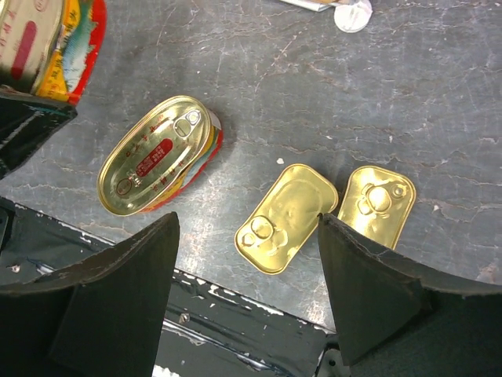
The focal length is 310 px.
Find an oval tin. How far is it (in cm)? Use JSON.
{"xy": [283, 220], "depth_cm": 27.4}
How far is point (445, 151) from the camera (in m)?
0.29
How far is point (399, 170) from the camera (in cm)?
29.9
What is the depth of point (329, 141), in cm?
31.3
